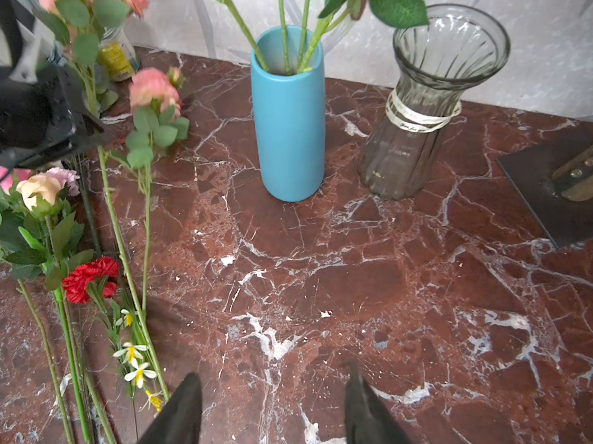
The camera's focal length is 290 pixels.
**Question:** If you average the pixel positions of the blue vase and the jar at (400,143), is the result to the right or left of the blue vase?
**Answer:** right

**Question:** Nudging the jar sideways with fingers on its right side in the camera's view: away from the gripper or toward the gripper?
**Answer:** toward the gripper

